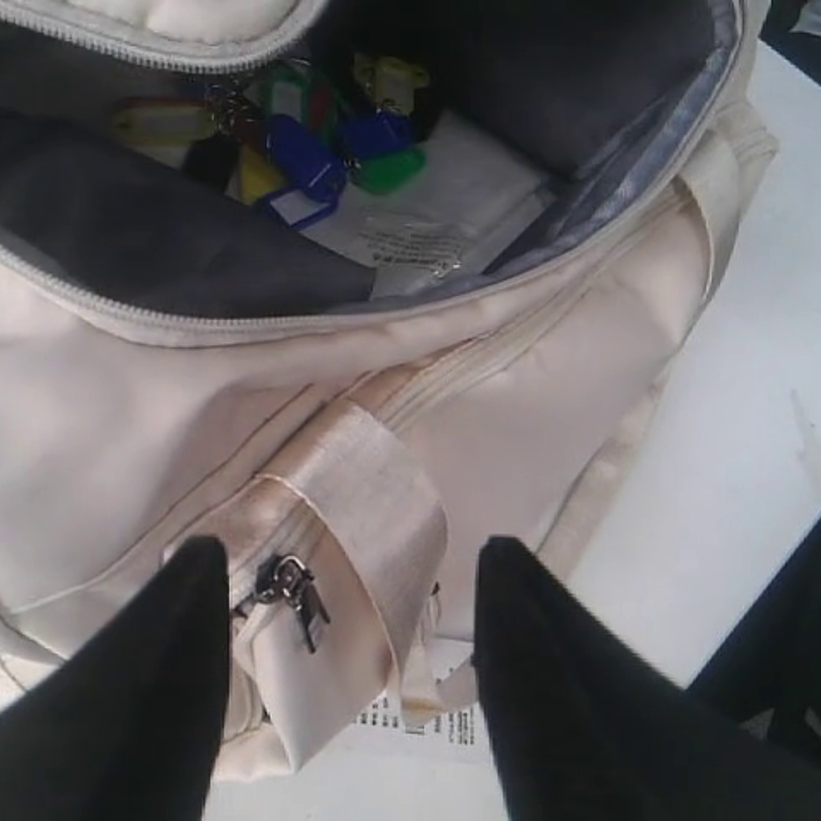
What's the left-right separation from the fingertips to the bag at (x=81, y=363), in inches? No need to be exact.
left: 2
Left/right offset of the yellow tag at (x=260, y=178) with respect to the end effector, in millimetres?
left: 38
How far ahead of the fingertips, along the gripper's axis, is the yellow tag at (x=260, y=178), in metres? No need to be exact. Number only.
0.28
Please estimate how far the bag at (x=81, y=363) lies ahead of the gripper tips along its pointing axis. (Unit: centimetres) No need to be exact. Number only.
6
